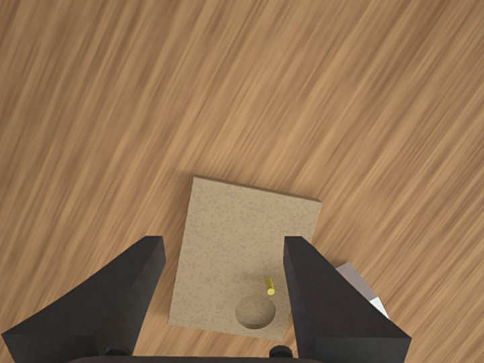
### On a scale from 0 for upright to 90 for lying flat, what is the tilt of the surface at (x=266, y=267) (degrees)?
90 deg

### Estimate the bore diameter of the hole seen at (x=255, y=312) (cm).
3 centimetres

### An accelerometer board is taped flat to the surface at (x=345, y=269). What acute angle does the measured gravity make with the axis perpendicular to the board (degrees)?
90 deg

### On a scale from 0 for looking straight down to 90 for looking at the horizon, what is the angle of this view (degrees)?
13 deg

